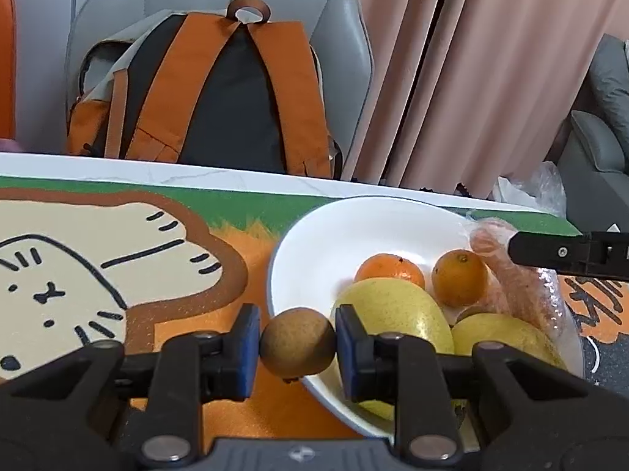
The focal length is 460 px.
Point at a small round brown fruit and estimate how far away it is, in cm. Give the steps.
Position in the image: (297, 341)
Edge pixels: (287, 310), (306, 375)
Size in pixels = √((306 - 287)² + (375 - 310)²) = 68 px
True size ≈ 2.1 cm
Depth = focal length · true size / size in pixels = 460 · 2.1 / 68 = 14.2 cm
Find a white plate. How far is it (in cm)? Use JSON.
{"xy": [366, 222], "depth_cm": 31.5}
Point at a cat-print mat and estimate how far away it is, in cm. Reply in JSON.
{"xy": [30, 277], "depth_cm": 24.6}
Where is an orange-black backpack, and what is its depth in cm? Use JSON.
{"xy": [213, 93], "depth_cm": 57.6}
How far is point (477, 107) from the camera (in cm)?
163.6
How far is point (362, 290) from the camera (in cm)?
22.2
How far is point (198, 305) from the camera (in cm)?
26.5
